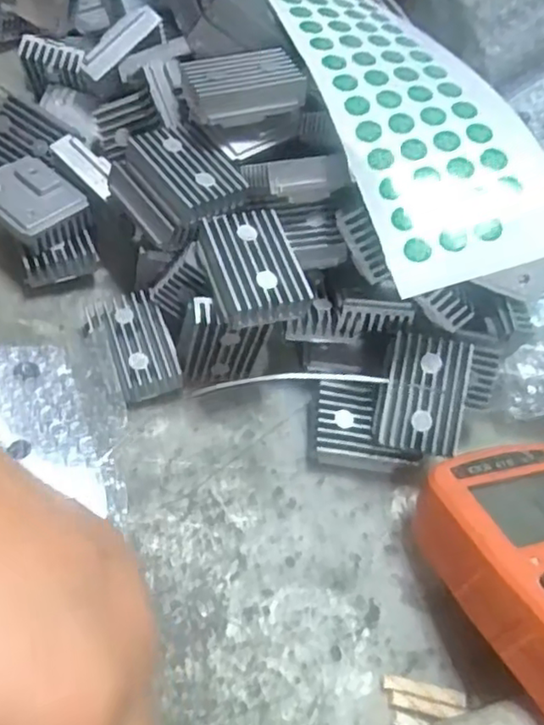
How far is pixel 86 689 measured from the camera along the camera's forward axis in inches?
4.47

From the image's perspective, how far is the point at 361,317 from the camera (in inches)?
10.68

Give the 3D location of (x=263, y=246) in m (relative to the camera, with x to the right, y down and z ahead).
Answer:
(-0.004, -0.044, 0.250)

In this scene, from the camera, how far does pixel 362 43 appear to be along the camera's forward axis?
0.281 meters

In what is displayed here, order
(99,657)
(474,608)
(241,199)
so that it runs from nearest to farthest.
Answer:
(99,657) → (474,608) → (241,199)

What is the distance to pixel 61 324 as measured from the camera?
278 mm

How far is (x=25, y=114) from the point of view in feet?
1.025

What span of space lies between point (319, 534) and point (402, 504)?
0.040 m

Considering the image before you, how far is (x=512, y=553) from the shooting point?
216 millimetres

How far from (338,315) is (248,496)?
82mm

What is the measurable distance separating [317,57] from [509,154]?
8.7 cm

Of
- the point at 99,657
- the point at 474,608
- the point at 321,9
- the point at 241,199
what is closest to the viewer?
the point at 99,657

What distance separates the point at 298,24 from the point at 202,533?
0.711ft

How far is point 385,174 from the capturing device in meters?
0.247

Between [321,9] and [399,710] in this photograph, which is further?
[321,9]

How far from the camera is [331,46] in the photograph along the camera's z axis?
0.275 meters

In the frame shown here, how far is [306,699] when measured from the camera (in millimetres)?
221

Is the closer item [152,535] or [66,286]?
[152,535]

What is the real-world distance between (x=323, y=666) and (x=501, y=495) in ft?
0.312

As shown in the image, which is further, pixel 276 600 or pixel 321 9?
pixel 321 9

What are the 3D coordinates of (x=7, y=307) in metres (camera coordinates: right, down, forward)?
(-0.113, -0.023, 0.276)

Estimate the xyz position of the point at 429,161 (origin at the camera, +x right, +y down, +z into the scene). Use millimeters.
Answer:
(58, -75, 250)

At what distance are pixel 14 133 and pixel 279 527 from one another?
22.3 cm
